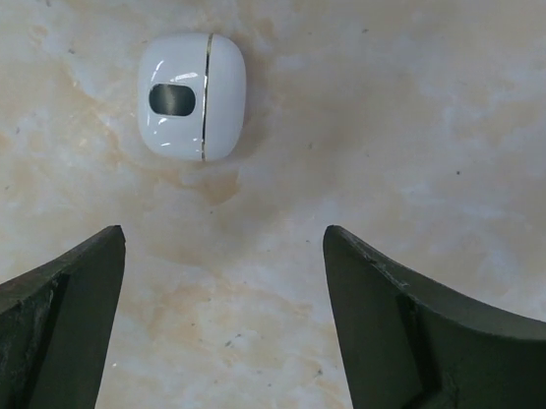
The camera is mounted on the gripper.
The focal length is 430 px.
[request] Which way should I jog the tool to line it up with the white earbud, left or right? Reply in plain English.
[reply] Easy: left.
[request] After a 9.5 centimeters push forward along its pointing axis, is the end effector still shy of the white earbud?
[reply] no
